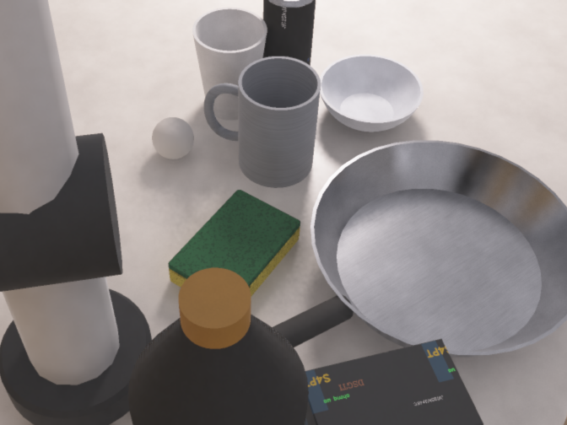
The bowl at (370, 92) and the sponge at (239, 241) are 0.27 metres apart.
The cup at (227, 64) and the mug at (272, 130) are 0.10 metres apart.
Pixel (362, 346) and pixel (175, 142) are 0.27 metres apart.
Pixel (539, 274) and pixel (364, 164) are 0.19 metres apart.
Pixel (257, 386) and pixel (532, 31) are 0.76 metres apart.
